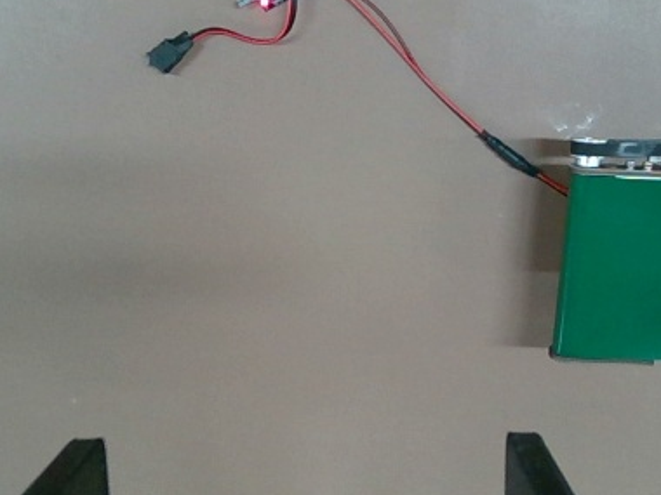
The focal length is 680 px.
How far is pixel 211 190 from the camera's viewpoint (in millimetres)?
580

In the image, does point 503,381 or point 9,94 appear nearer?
point 9,94

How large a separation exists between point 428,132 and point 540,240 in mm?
137

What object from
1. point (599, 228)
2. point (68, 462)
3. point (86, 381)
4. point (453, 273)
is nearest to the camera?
point (68, 462)

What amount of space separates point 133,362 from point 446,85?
372 mm

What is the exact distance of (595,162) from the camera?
50.1 cm

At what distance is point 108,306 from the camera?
0.613m

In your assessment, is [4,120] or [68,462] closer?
[68,462]

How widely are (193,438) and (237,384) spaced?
0.070m

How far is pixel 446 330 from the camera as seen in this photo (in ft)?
2.005

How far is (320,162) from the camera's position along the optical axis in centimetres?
57.1

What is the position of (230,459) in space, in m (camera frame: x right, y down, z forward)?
(-0.094, 0.199, 0.654)

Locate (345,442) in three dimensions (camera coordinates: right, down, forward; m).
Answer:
(0.014, 0.181, 0.645)

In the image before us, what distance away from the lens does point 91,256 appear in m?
0.600

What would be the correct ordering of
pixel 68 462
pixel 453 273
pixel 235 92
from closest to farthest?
pixel 68 462, pixel 235 92, pixel 453 273

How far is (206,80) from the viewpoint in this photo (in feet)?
1.817

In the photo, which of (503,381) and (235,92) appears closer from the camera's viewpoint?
(235,92)

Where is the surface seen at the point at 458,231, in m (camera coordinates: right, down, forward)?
(0.111, -0.014, 0.585)

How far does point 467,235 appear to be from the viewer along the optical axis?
0.585 meters

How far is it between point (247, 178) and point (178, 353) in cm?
17.6

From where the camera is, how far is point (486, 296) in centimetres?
60.1

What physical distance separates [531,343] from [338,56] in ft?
1.010

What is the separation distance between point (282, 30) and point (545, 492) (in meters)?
0.474
